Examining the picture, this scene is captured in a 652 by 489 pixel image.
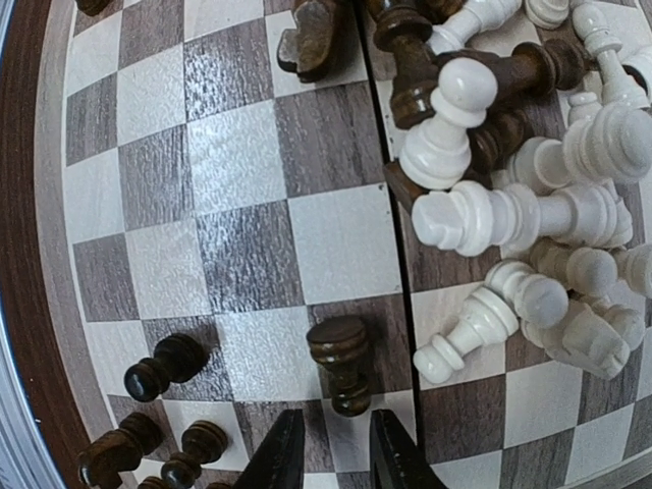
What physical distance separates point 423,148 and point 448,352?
0.049 metres

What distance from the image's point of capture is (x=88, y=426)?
0.372 ft

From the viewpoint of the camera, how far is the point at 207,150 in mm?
99

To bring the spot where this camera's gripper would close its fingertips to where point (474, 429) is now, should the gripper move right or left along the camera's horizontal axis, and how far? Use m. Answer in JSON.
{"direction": "right", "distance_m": 0.045}

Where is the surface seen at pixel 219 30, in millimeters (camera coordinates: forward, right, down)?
(96, -37, -70)

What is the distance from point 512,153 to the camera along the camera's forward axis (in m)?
0.083

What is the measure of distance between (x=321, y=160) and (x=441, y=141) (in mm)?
38

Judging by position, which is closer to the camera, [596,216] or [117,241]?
[596,216]

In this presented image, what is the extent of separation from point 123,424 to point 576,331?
146mm

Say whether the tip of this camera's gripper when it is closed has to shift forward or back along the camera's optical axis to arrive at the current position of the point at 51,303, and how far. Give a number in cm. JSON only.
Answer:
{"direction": "forward", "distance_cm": 1.9}

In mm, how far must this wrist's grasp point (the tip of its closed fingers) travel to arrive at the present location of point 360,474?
27

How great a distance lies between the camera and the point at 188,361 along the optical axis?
0.317ft

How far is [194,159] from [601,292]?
118 millimetres

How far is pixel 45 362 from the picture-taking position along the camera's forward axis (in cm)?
14.3

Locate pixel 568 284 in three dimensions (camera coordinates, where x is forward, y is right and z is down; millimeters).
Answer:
(71, 59, 11)

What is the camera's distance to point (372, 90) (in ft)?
0.305

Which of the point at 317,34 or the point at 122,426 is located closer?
the point at 317,34

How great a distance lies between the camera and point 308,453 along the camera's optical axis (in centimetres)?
10.1

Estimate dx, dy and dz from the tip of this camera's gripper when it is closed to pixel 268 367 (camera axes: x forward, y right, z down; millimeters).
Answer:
(8, -21, -16)

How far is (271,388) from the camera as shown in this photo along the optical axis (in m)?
0.101

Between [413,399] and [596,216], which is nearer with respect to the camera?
[596,216]

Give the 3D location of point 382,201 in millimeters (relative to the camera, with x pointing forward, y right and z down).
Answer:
(93, 14, -11)

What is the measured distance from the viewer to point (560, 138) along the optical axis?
8.7cm

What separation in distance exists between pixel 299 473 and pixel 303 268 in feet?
0.200

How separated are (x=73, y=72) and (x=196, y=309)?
0.112 metres
